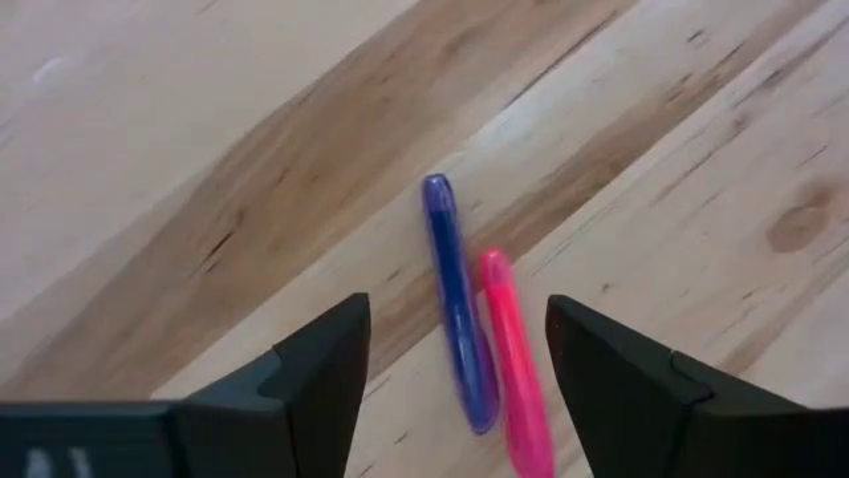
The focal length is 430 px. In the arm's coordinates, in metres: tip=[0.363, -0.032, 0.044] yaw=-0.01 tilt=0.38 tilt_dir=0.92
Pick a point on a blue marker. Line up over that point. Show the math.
Blue marker: pixel (467, 339)
Going straight down, the gripper lands at: (432, 294)
Gap right in the image ≈ 0.011 m
Gap up in the image ≈ -0.015 m
Image right, in the arm's axes = (cos(yaw), sin(yaw)) = (cos(-0.01), sin(-0.01)) = (1.000, -0.010)
Image up, in the arm's axes = (-sin(yaw), cos(yaw)) = (0.010, 1.000)
Move = gap right × image right + gap up × image up = 0.011 × (1.000, -0.010) + (-0.015) × (0.010, 1.000) = (0.011, -0.015) m
New position = tip + move = (0.363, -0.032) + (0.011, -0.015) = (0.374, -0.047) m
Length of the move = √(0.011² + (-0.015)²) = 0.019 m
Lined up to begin with (within 0.02 m)? 0.019 < 0.02, so yes
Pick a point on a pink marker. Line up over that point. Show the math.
Pink marker: pixel (528, 433)
Going straight down, the gripper lands at: (432, 294)
Gap right in the image ≈ 0.035 m
Gap up in the image ≈ -0.051 m
Image right, in the arm's axes = (cos(yaw), sin(yaw)) = (cos(-0.01), sin(-0.01)) = (1.000, -0.010)
Image up, in the arm's axes = (-sin(yaw), cos(yaw)) = (0.010, 1.000)
Move = gap right × image right + gap up × image up = 0.035 × (1.000, -0.010) + (-0.051) × (0.010, 1.000) = (0.034, -0.051) m
New position = tip + move = (0.363, -0.032) + (0.034, -0.051) = (0.397, -0.083) m
Length of the move = √(0.034² + (-0.051)²) = 0.061 m
Lined up to begin with (within 0.02 m)? 0.061 ≥ 0.02, so no
